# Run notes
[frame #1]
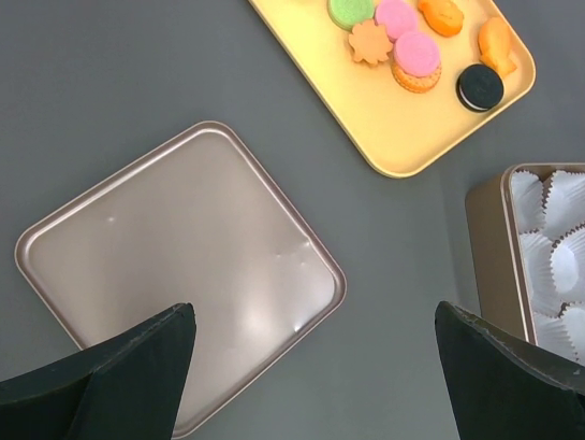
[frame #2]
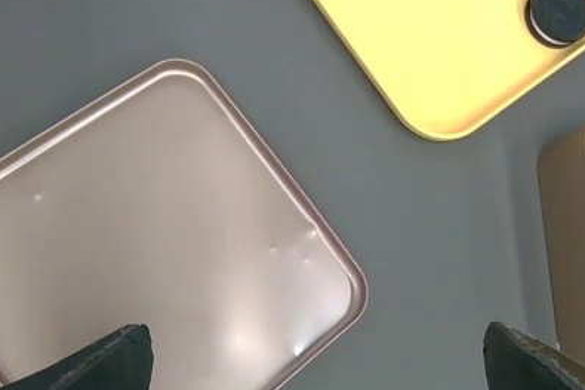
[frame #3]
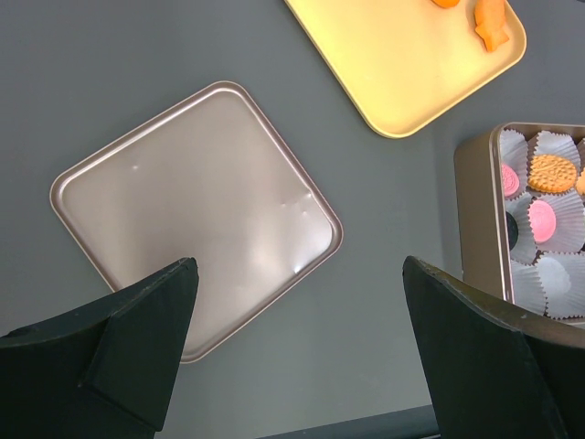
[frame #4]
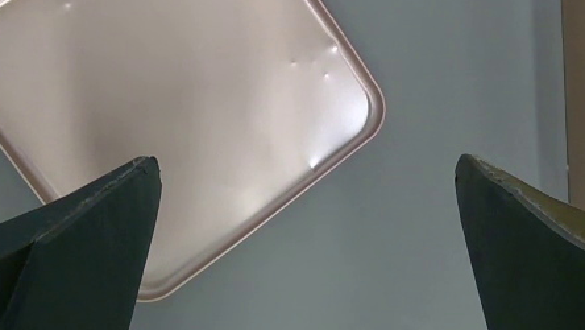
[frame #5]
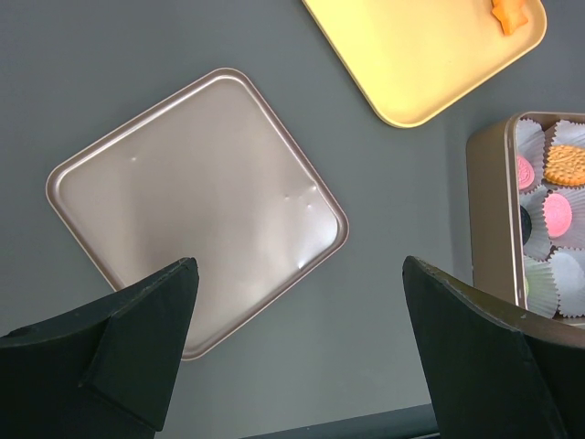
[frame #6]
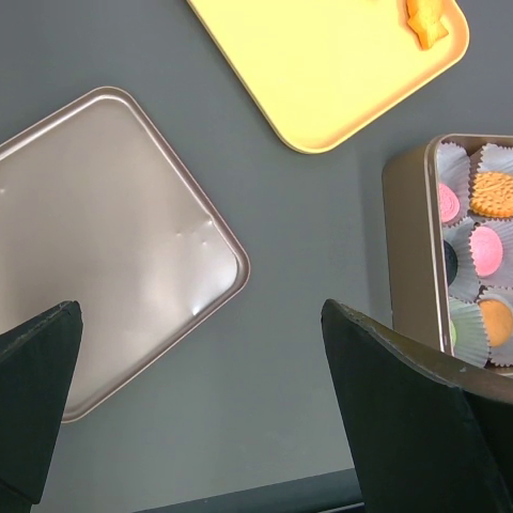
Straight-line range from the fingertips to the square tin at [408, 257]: 0.247 meters.
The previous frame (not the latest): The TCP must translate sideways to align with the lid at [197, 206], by 0.087 meters to the left.
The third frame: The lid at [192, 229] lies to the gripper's left.
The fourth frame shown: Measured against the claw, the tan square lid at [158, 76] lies left.
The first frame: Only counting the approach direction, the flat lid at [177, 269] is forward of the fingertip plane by 0.119 meters.
